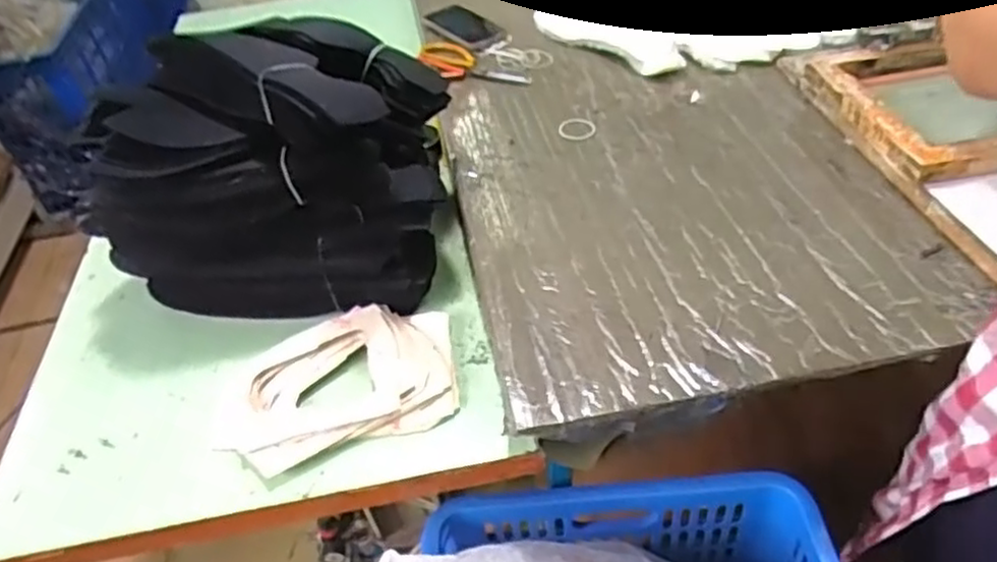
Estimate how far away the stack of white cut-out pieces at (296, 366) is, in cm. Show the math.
Edges: (217, 422), (451, 351)
Real size across the view ≈ 24.8 cm
Apparent size = √((451 − 217)² + (422 − 351)²) = 245 px
Focal length ≈ 720 px
Depth = focal length × real size / apparent size = 720 × 24.8 / 245 = 72.9 cm
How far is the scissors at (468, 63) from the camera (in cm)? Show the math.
Edges: (421, 48), (529, 84)
Real size across the view ≈ 17.2 cm
Apparent size = √((529 − 421)² + (84 − 48)²) = 114 px
Depth = focal length × real size / apparent size = 720 × 17.2 / 114 = 108.6 cm
